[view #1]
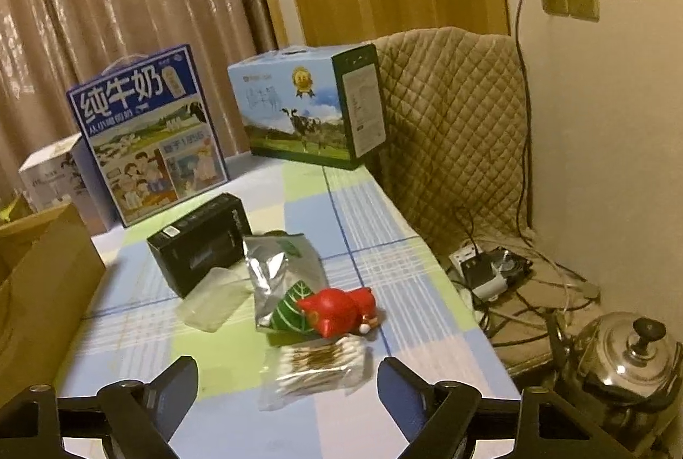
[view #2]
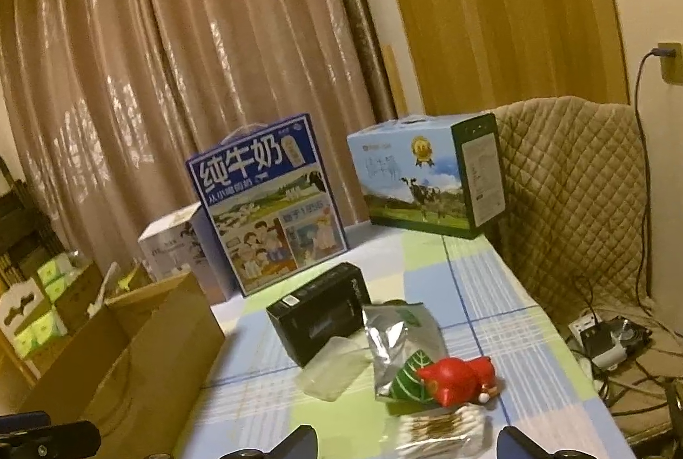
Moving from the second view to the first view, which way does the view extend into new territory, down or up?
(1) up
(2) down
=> 2
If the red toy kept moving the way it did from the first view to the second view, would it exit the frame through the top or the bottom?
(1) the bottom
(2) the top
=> 1
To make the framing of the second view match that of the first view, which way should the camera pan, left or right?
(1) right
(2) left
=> 1
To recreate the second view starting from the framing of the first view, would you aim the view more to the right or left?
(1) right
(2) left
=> 2
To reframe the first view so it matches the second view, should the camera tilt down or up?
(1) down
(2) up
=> 2
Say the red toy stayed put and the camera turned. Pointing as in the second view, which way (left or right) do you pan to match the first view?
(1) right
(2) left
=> 1
